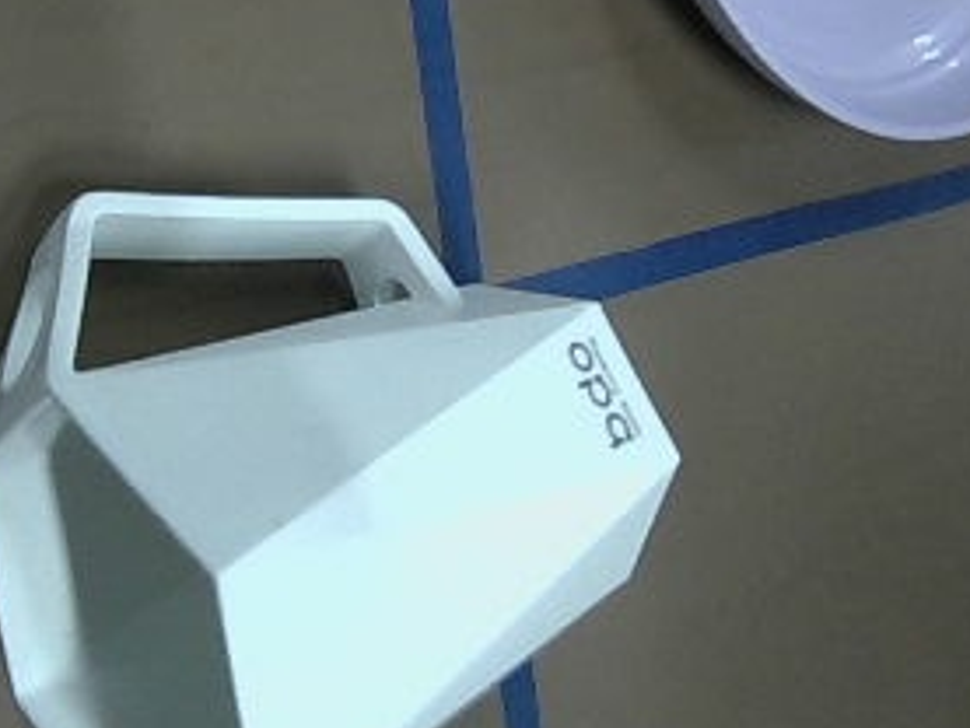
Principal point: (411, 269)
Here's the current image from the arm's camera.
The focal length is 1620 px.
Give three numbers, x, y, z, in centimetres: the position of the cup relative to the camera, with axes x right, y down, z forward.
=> (-1.2, 4.3, 24.1)
